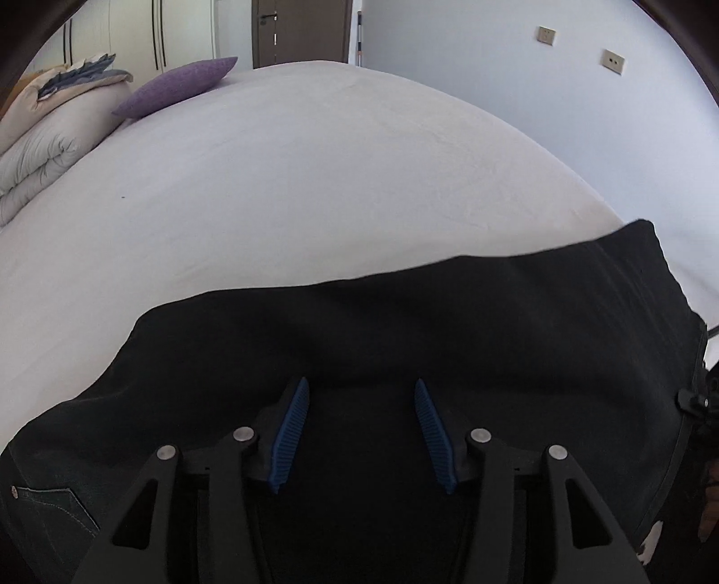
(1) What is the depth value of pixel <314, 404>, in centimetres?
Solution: 10.8 cm.
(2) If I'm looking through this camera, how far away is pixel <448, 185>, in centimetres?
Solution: 23.1 cm.
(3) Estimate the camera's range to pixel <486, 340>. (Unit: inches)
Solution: 4.8 in.
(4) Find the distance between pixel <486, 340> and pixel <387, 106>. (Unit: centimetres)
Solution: 43.2 cm.
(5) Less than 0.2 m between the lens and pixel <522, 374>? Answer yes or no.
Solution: Yes.
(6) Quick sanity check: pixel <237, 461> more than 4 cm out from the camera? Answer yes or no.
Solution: Yes.
